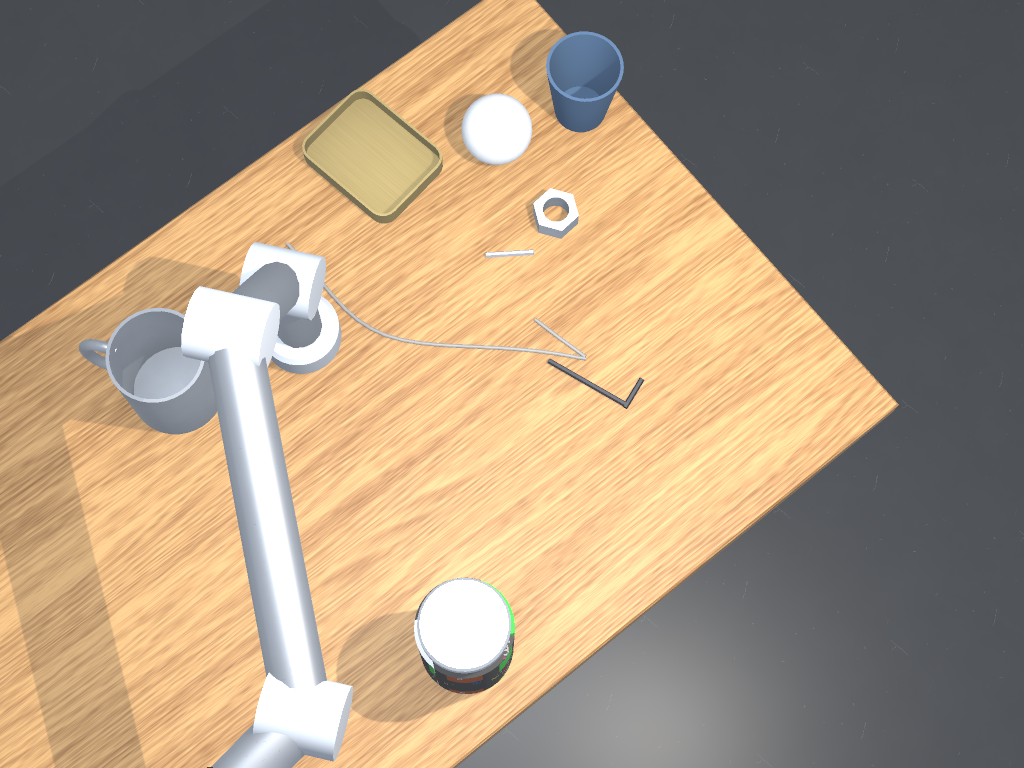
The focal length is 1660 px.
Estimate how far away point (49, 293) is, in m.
2.29
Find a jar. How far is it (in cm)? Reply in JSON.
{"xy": [465, 635], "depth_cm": 131.8}
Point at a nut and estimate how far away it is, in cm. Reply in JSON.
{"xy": [560, 201], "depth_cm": 156.6}
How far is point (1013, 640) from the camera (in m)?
2.17
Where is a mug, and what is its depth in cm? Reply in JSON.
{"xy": [156, 371], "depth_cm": 152.4}
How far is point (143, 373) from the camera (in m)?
1.52
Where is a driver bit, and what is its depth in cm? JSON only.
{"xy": [509, 253], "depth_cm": 155.9}
